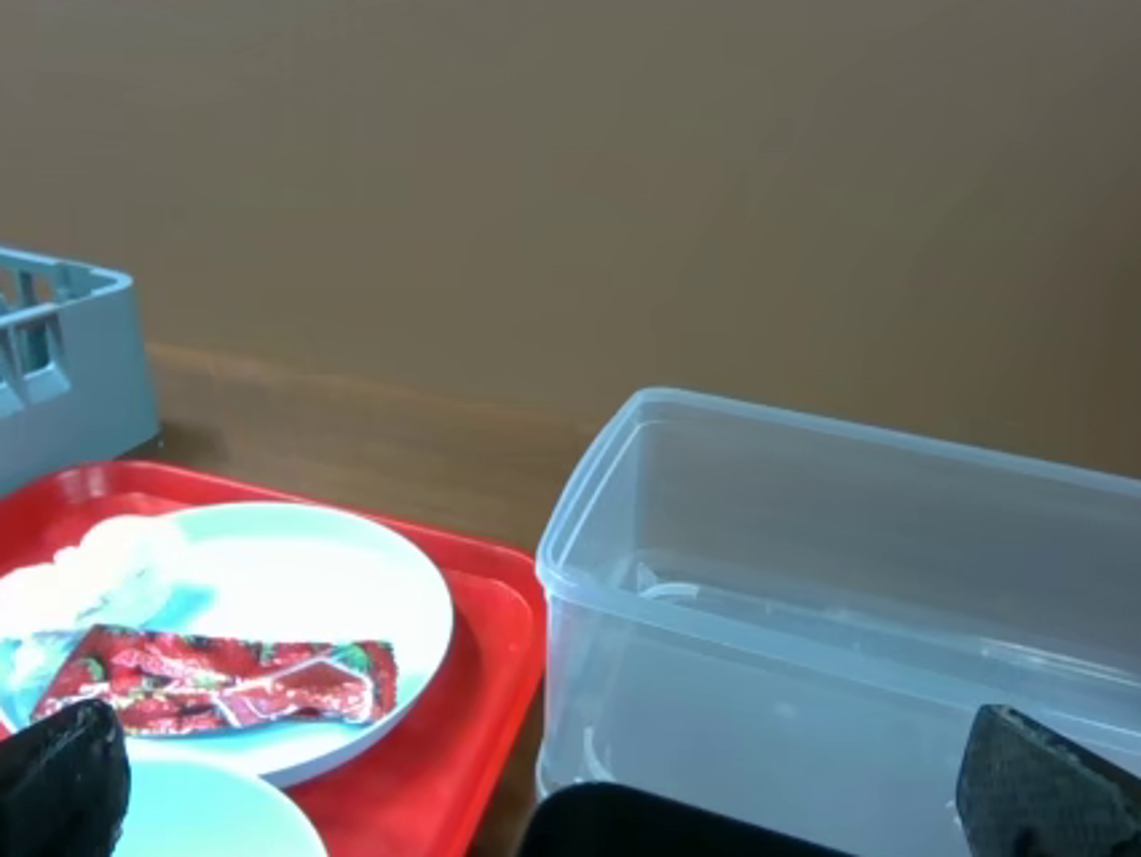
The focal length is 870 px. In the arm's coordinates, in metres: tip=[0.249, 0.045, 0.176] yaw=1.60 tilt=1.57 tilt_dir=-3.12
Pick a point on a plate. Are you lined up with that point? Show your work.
Plate: at (293, 574)
Spot straight below the gripper: below the image
Offset right in the image ≈ -0.106 m
Offset up in the image ≈ 0.282 m
Image right, in the arm's axes = (cos(yaw), sin(yaw)) = (cos(1.60), sin(1.60)) = (-0.029, 1.000)
Image up, in the arm's axes = (-sin(yaw), cos(yaw)) = (-1.000, -0.029)
Move = offset right × image right + offset up × image up = -0.106 × (-0.029, 1.000) + 0.282 × (-1.000, -0.029) = (-0.279, -0.114) m
New position = tip + move = (0.249, 0.045) + (-0.279, -0.114) = (-0.030, -0.069) m
Length of the move = √((-0.279)² + (-0.114)²) = 0.301 m
Lined up (within 0.02 m)? 0.301 ≥ 0.02, so no
